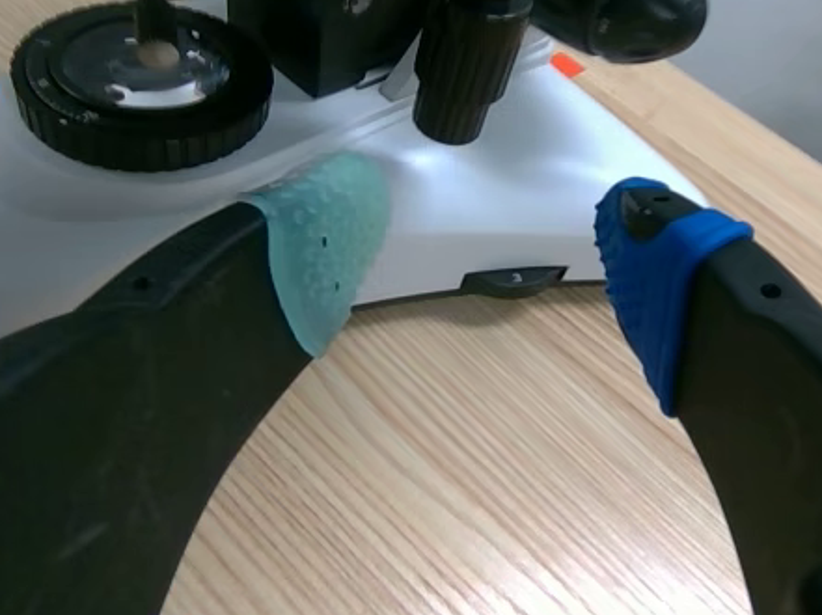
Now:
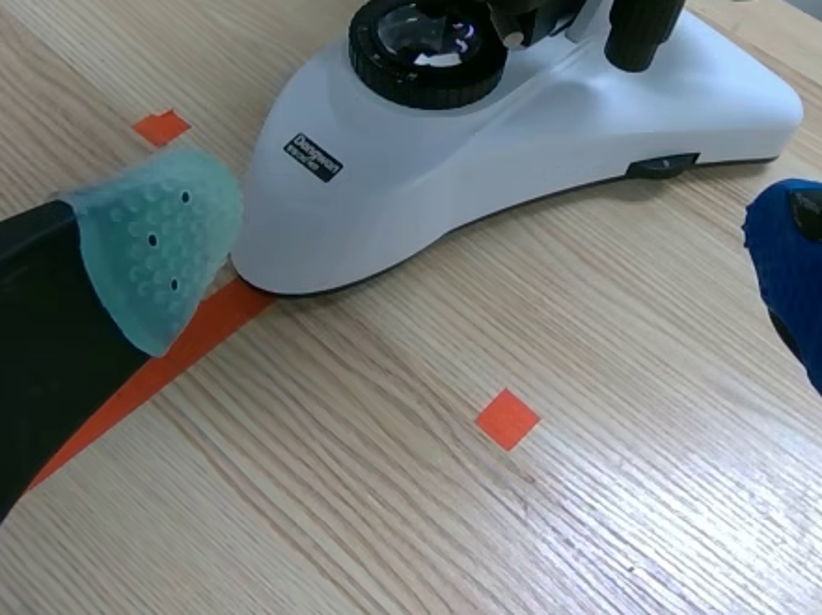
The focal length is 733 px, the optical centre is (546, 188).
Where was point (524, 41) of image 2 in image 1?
[308, 87]
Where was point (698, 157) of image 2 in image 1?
[565, 272]
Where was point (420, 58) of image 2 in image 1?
[121, 95]
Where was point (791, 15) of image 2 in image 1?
[720, 109]
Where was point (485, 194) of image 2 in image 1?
hidden
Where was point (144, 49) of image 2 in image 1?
out of view
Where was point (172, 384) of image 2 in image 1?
out of view
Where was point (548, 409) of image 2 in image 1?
out of view
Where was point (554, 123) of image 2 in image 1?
hidden
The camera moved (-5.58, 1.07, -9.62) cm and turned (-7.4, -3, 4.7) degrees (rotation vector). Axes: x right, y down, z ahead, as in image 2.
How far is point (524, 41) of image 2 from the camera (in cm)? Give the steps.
Match in image 1: (308, 87)
Lens distortion: small
With the camera's turn undone = (308, 87) rotated by (7.4, 3, -4.7) degrees = (333, 9)
Parallax in x = 333 − 524 = -191 px
Pixels from centre = 333 − 546 = -213 px
Depth = (focal length × move right − pixels from centre × move ahead) / parallax = (733 × (-5.58) − (-213) × (-9.62)) / (-191) = (-4090.14 − 2049.06) / (-191) = -6139.2 / (-191) = 32.1 cm
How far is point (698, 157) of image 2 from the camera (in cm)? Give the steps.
Match in image 1: (565, 272)
Lens distortion: small
With the camera's turn undone = (565, 272) rotated by (7.4, 3, -4.7) degrees = (606, 174)
Parallax in x = 606 − 698 = -92 px
Pixels from centre = 606 − 546 = 60 px
Depth = (focal length × move right − pixels from centre × move ahead) / parallax = (733 × (-5.58) − 60 × (-9.62)) / (-92) = (-4090.14 − (-577.2)) / (-92) = -3512.94 / (-92) = 38.2 cm
